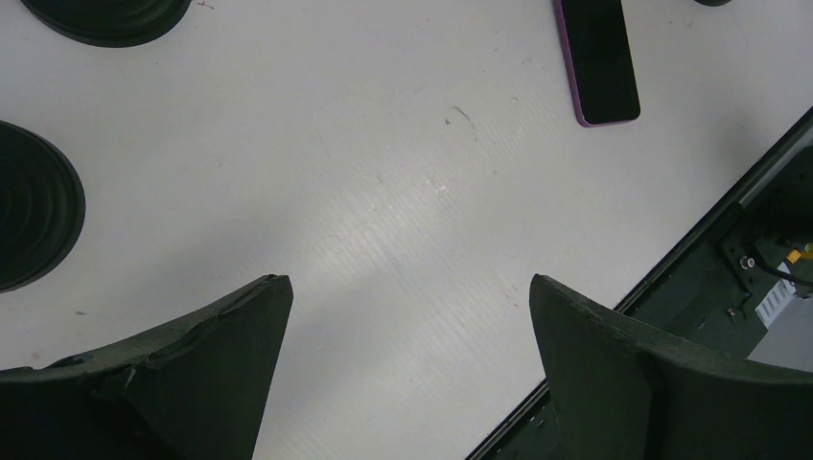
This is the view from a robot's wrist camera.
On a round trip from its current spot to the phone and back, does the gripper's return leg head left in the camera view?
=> yes
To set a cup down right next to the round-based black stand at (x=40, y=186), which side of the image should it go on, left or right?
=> left
